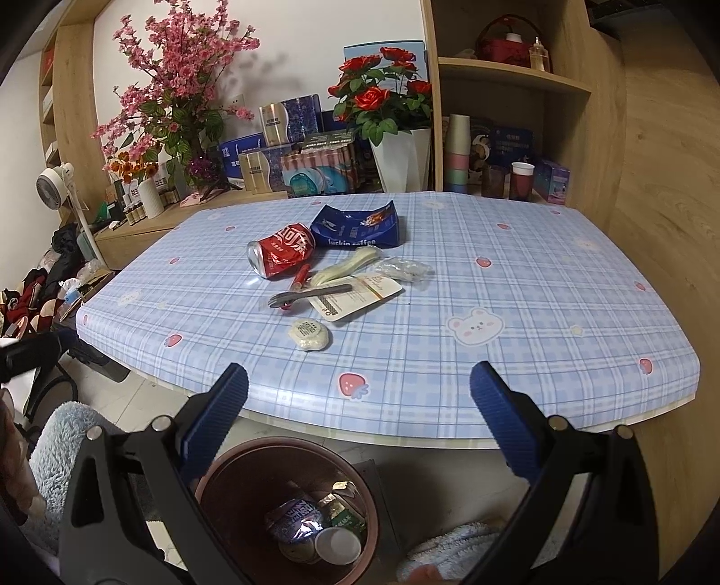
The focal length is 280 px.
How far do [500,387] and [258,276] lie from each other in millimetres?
400

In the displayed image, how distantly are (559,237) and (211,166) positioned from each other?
1287 millimetres

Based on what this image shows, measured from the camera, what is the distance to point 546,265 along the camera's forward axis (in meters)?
0.375

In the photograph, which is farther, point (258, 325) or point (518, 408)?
point (258, 325)

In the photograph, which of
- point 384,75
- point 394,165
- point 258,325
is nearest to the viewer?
point 258,325

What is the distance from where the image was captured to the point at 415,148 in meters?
0.633

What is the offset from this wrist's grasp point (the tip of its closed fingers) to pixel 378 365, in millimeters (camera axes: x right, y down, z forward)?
(17, 39, 138)

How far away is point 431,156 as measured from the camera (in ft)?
2.238

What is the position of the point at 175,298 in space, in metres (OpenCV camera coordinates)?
(-0.317, 0.016, 0.400)

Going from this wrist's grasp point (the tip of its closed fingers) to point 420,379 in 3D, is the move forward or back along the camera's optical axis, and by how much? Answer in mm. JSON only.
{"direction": "forward", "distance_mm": 117}

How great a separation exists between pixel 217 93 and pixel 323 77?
0.532 meters

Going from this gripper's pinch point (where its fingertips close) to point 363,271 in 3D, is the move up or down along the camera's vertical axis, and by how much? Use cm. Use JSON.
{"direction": "up", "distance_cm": 6.2}

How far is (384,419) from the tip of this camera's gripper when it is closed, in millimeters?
128

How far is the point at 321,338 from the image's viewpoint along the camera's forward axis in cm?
29.1

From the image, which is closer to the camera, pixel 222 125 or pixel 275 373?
pixel 275 373

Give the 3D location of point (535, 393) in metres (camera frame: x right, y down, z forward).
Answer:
(0.167, 0.100, 0.213)

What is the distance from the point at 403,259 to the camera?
41.2 centimetres

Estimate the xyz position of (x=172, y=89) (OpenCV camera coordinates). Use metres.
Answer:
(-0.756, -0.803, 0.695)

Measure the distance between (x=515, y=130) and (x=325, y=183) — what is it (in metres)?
0.668

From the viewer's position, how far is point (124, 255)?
1.116 metres

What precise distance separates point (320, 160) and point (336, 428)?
66.3 cm

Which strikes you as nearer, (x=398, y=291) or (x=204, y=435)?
(x=204, y=435)

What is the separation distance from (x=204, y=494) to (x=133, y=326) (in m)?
0.290

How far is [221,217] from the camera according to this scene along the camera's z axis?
28.13 inches

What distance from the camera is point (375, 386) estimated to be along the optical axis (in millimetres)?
247

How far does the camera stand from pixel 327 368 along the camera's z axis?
0.885 feet

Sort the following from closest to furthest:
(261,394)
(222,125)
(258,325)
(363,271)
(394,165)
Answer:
(261,394) < (258,325) < (363,271) < (394,165) < (222,125)
